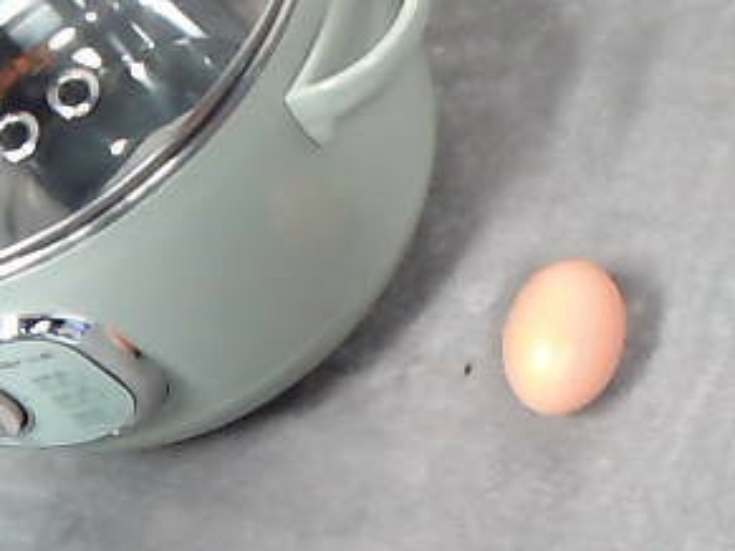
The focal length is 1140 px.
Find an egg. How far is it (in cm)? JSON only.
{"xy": [564, 337], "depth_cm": 38.8}
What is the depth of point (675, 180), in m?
0.44
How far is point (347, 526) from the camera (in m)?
0.42
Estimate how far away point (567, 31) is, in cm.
49.0
